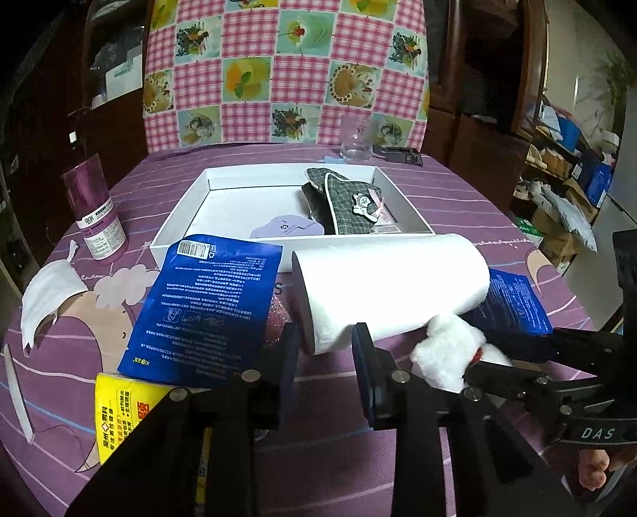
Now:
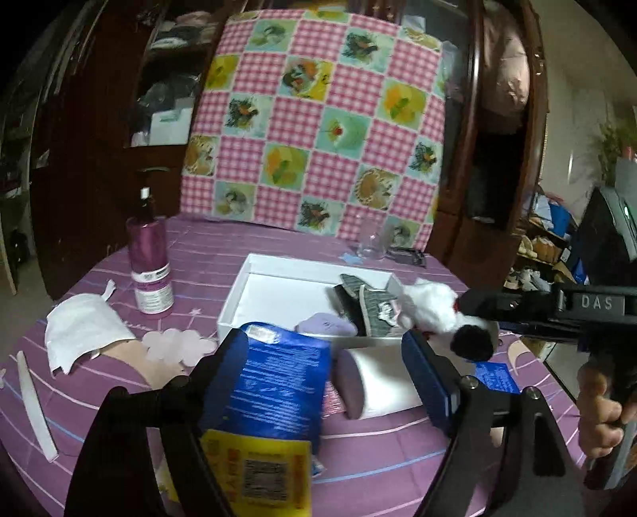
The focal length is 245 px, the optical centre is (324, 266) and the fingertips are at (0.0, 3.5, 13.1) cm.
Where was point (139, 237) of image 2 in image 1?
[73, 182]
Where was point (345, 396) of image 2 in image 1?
[301, 320]
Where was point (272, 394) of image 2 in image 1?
[196, 324]
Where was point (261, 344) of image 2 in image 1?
[194, 262]
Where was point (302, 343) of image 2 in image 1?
[244, 253]
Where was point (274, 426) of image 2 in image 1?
[195, 370]
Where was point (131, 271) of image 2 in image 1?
[76, 220]
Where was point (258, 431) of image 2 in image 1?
[177, 377]
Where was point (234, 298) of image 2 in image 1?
[178, 217]
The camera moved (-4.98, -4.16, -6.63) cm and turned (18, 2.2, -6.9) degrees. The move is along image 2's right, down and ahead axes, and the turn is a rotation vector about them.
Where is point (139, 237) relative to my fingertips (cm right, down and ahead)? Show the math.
Same point in image 1: (73, 182)
Lens distortion: too large to triangulate
Estimated depth: about 22.1 cm
Right of the camera: about -21.2 cm
Down from the camera: about -3.4 cm
Offset = (right, down, depth) - fingertips = (-21.2, -3.4, 22.1) - (0.0, 3.5, 13.1) = (-21.2, -6.9, 9.0) cm
Between the fingers? no
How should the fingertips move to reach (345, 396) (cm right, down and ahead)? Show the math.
Same point in image 1: (301, 320)
Lens distortion: large, but it mostly cancels out here
With the camera's turn undone = (301, 320) rotated by (-18, -2.2, 6.9) degrees = (275, 406)
Disparity in x = 275 - 345 = -70 px
Pixels from centre = 275 - 324 = -49 px
Depth = (focal length * move right - pixels from centre * move ahead) / disparity = (245 * (-4.98) - (-49) * (-6.63)) / (-70) = (-1220.1 - 324.87) / (-70) = -1544.97 / (-70) = 22.1 cm
Right of the camera: about 2.2 cm
Down from the camera: about 13.1 cm
Offset = (right, down, depth) - fingertips = (2.2, 13.1, 22.1) - (0.0, 3.5, 13.1) = (2.2, 9.6, 9.0) cm
Between the fingers? no
